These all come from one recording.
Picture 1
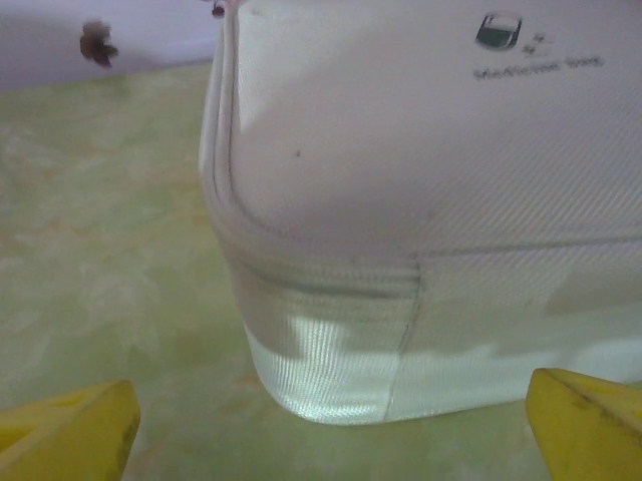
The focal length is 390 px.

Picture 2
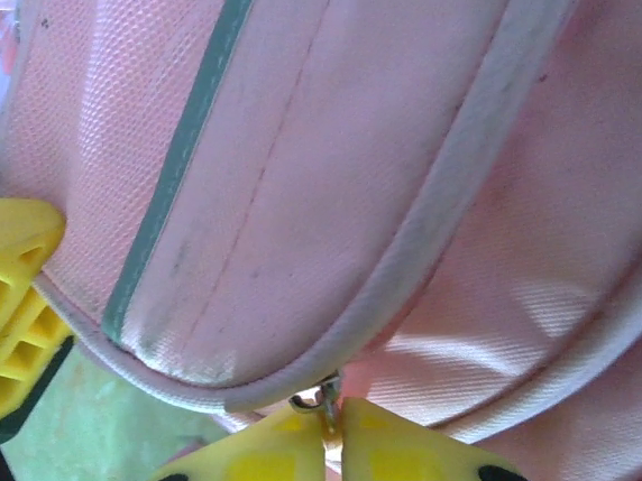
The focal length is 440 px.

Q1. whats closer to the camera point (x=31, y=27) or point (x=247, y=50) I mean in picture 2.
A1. Point (x=247, y=50) is nearer.

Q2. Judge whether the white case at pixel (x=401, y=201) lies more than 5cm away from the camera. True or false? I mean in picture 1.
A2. true

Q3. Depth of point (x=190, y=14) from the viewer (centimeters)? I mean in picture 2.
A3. I'd estimate 10.4cm.

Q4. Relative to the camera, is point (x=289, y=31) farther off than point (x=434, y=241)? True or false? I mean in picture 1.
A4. true

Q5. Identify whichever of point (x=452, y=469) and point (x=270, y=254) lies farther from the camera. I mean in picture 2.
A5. Point (x=270, y=254), I'd say.

